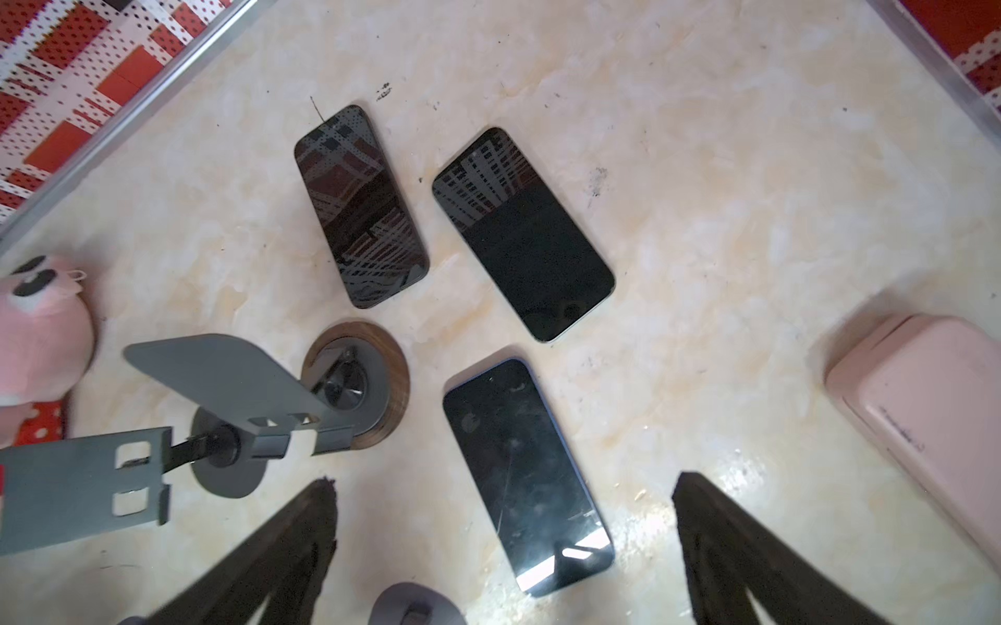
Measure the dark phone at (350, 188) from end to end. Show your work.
Real size ~ 14.9 cm
Opposite edges: (322, 124), (395, 293)
Size in pixels = sqrt((395 - 322)**2 + (293 - 124)**2) = 184 px
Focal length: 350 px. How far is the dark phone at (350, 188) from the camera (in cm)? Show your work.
Distance from the camera = focal length * real size / size in pixels = 350 * 14.9 / 184 = 28.3 cm
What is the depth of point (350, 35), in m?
0.301
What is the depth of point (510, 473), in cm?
24.8
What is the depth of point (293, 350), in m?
0.295
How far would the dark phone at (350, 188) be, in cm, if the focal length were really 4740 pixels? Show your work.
Distance from the camera = focal length * real size / size in pixels = 4740 * 14.9 / 184 = 383.8 cm
